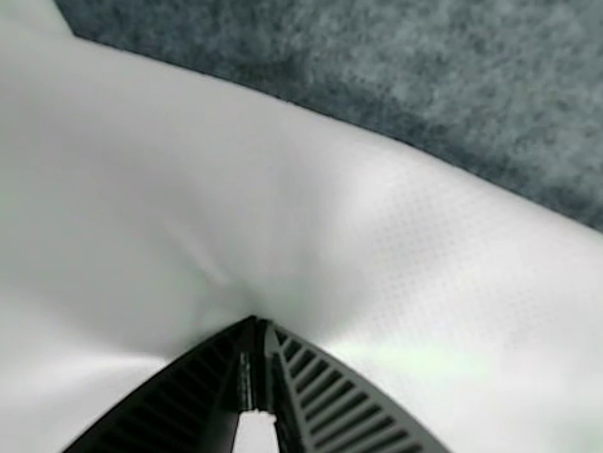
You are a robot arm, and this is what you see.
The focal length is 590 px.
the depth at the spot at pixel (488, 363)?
It's roughly 15.8 centimetres from the lens.
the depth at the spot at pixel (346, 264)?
It's roughly 14.5 centimetres from the lens.
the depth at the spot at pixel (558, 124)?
It's roughly 13.7 centimetres from the lens.
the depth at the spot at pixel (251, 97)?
It's roughly 13.3 centimetres from the lens.
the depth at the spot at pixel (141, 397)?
It's roughly 10.8 centimetres from the lens.
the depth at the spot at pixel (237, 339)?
It's roughly 13.5 centimetres from the lens.
